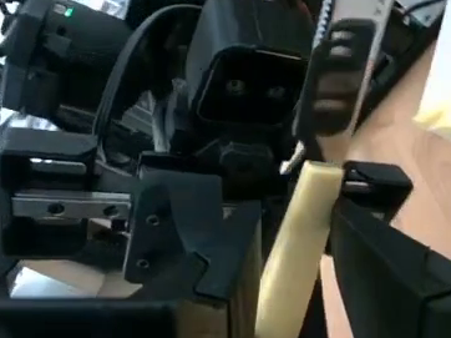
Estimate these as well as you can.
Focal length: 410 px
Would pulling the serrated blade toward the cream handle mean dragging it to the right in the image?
No.
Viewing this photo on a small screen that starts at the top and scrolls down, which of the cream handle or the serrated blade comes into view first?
The serrated blade.
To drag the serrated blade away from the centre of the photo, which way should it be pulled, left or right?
Right.
